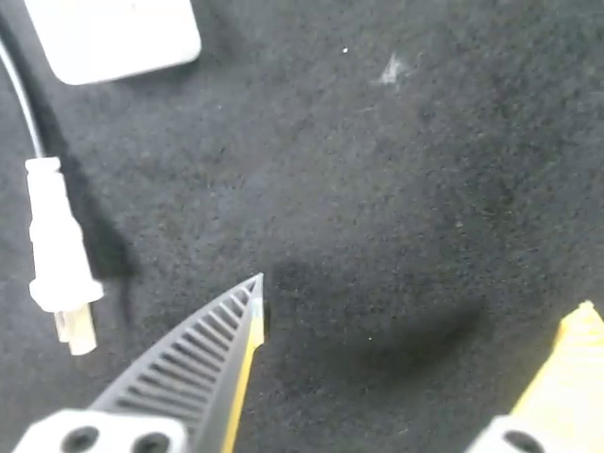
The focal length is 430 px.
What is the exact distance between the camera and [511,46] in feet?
0.375

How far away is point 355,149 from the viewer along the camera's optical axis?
0.122 m

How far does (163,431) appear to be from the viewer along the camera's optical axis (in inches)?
2.80

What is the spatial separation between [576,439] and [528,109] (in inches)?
3.35

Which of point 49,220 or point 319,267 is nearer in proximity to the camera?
point 49,220

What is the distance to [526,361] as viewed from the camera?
6.05 inches

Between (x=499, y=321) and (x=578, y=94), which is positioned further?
(x=499, y=321)

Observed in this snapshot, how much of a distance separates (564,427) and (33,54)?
0.466ft

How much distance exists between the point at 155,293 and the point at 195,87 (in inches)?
2.52

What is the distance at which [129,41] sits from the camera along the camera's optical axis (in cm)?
9.7

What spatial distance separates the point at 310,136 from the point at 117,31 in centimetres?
5.3

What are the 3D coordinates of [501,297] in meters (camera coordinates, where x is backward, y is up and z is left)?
(-0.143, -0.025, -0.070)

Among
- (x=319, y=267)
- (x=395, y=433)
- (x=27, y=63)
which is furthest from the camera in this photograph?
(x=395, y=433)

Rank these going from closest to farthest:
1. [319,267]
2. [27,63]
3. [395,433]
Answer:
[27,63]
[319,267]
[395,433]

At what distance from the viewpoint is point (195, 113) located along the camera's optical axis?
0.379ft

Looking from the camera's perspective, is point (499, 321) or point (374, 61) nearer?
point (374, 61)

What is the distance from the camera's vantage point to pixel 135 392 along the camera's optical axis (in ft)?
0.272

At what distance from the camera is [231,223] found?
127mm

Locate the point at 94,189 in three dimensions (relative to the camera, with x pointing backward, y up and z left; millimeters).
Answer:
(-121, 9, 55)

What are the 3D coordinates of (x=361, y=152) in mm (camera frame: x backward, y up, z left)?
(-122, 20, -20)

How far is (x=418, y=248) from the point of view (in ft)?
0.440

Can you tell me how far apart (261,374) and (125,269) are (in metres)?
0.058
